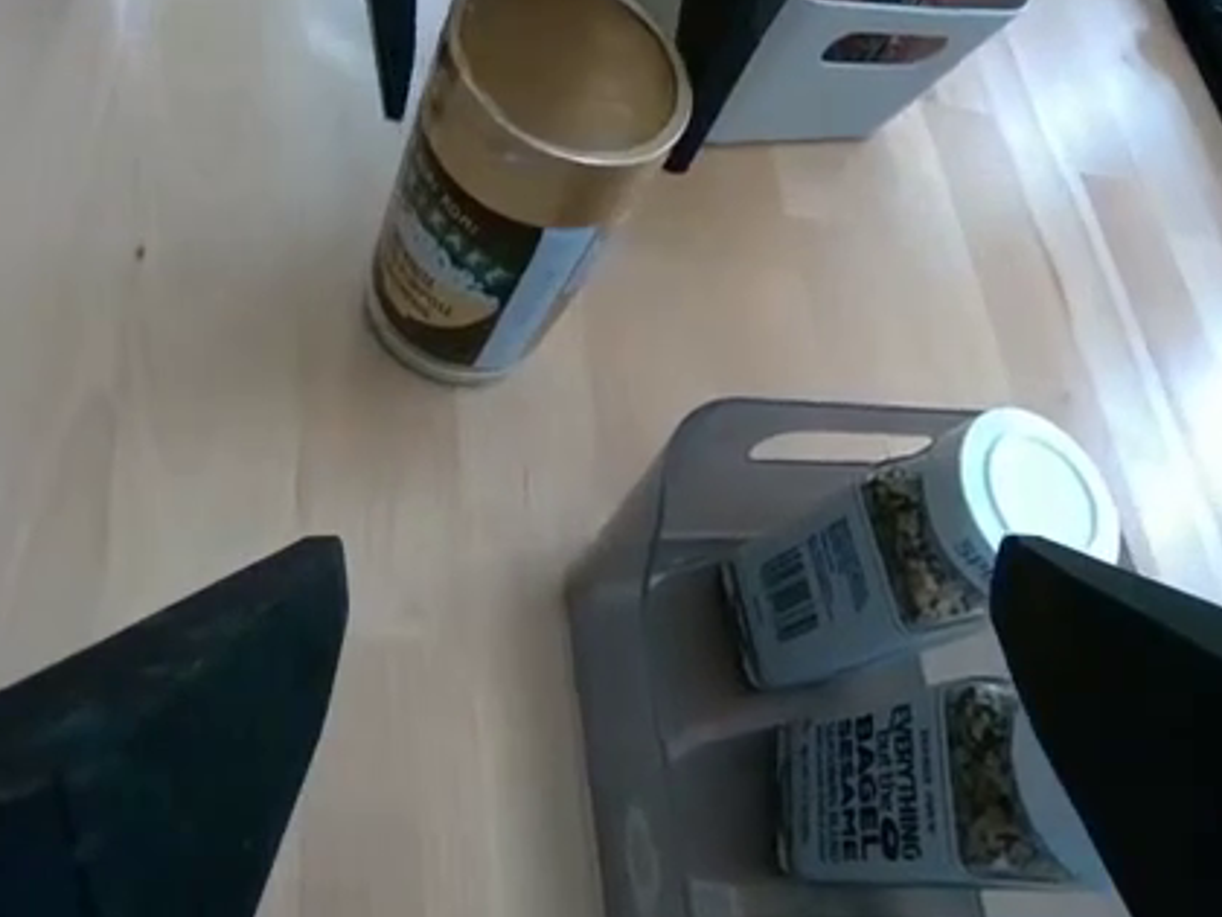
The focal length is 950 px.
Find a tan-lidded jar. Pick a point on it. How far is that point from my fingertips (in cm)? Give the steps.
Where the fingertips would meet: at (673, 587), depth ≈ 10.9 cm
Tan-lidded jar: at (560, 88), depth ≈ 21.7 cm
Ahead = object depth − fingertip depth = 21.7 − 10.9 = 10.8 cm
Right of the fingertips ≈ -1.5 cm
Down from the fingertips ≈ -9.6 cm
Distance = √(ahead² + right² + down²) = √(10.8² + (-1.5)² + (-9.6)²) = 14.5 cm
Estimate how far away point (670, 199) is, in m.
0.359
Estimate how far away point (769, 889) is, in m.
0.263
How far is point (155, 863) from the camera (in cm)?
7.0
